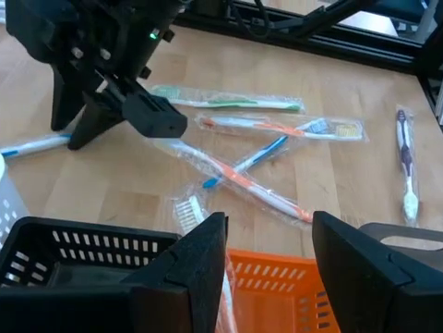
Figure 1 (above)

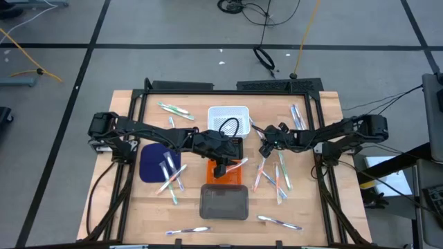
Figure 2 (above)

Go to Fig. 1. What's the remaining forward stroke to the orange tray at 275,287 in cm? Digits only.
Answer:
10.0
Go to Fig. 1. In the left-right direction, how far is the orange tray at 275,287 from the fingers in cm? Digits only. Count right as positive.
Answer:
+1.9
